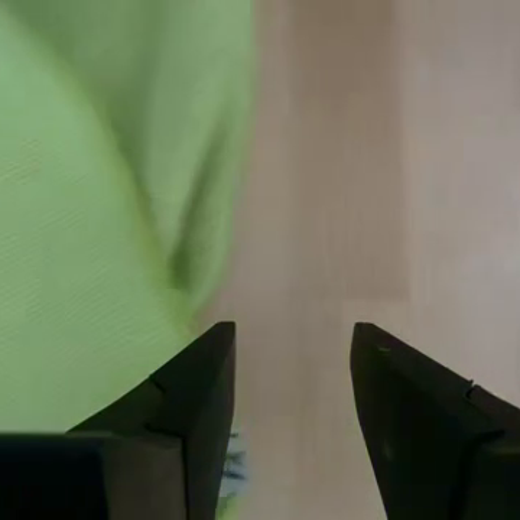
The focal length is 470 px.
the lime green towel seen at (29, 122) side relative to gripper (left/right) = Left
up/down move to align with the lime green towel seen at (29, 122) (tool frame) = Up by 4.7 centimetres
